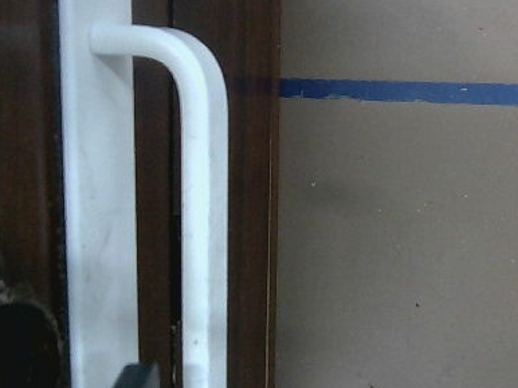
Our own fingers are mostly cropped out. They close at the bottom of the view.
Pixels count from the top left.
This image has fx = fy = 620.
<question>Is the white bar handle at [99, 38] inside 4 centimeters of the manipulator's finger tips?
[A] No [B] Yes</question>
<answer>[A] No</answer>
